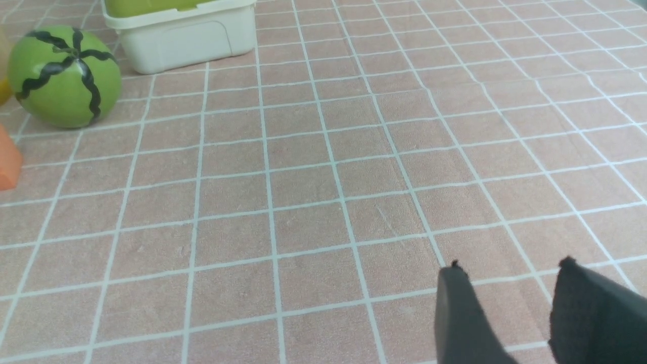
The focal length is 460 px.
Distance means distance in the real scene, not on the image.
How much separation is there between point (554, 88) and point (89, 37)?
0.367 meters

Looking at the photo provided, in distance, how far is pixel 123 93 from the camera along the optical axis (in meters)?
0.419

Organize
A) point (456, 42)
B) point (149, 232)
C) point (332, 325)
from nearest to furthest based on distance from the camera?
point (332, 325)
point (149, 232)
point (456, 42)

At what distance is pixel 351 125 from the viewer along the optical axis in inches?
14.08

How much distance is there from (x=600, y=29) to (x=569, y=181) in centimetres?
23.4

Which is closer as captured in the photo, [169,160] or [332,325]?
[332,325]

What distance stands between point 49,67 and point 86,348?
0.673 ft

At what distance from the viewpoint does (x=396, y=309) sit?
0.773ft

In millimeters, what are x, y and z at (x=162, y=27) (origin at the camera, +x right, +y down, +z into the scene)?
(-151, -143, 406)

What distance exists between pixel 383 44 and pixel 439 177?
199 mm

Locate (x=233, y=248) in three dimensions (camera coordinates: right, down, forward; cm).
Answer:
(-6.0, 3.5, 27.6)

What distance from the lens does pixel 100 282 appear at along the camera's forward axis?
26.5 centimetres

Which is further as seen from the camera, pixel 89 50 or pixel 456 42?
pixel 456 42

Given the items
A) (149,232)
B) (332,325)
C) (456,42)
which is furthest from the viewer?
(456,42)

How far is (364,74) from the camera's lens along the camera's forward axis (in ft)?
1.351

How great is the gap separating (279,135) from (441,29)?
220 mm

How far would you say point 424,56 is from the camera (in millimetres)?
426

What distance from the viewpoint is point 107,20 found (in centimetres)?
39.2

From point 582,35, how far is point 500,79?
0.117 meters

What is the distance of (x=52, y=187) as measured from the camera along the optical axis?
33.1cm

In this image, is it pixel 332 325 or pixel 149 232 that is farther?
pixel 149 232

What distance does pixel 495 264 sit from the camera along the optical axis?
25.1 cm

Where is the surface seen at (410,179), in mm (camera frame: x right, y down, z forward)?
(52, -7, 306)
